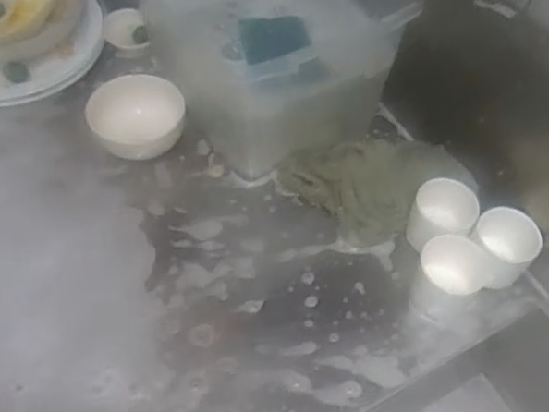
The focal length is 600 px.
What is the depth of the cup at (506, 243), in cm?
63.6
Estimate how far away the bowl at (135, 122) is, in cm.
71.8
